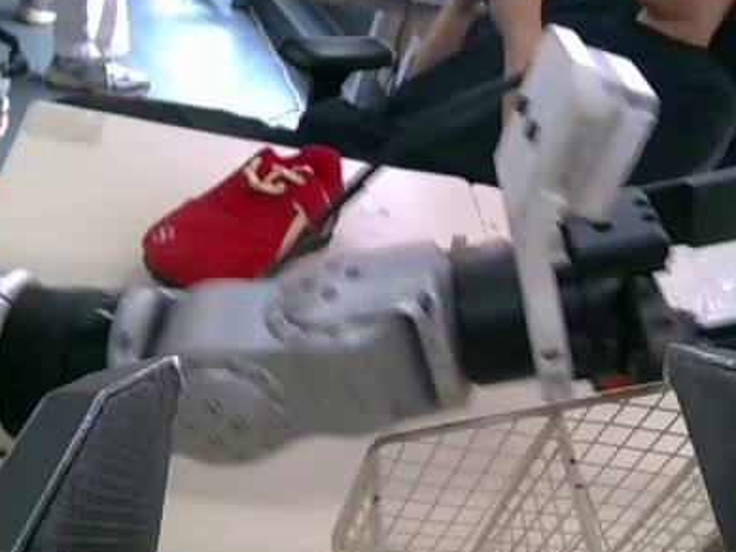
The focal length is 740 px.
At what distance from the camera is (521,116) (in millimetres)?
223

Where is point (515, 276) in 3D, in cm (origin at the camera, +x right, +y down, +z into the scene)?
(4.6, 0.0, 23.2)

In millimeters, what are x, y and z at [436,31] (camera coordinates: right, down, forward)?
(96, -341, 1065)

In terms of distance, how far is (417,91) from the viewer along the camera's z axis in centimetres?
104.5

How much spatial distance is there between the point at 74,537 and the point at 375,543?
0.203 m

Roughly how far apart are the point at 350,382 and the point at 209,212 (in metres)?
0.301

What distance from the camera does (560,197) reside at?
0.206 metres

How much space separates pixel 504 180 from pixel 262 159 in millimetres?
330

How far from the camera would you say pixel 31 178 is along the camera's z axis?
54.8 cm

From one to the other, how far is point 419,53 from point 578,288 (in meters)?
0.920

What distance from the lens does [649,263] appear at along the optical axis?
0.216m

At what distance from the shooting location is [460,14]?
3.395 ft

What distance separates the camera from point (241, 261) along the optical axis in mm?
492

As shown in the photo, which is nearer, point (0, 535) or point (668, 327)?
point (0, 535)

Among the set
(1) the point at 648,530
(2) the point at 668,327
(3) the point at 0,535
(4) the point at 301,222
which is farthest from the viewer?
(4) the point at 301,222

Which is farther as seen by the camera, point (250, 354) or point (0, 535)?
point (250, 354)

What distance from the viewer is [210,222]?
1.640 ft

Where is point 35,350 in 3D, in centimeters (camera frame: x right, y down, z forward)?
(-11.0, 2.5, 24.5)

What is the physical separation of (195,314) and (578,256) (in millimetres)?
124

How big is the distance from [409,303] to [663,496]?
0.547 ft

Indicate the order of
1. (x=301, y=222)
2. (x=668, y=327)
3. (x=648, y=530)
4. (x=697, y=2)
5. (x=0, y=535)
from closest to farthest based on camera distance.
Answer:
(x=0, y=535) < (x=668, y=327) < (x=648, y=530) < (x=301, y=222) < (x=697, y=2)

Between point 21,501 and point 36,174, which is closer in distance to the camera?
point 21,501

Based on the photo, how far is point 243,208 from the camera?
510 millimetres
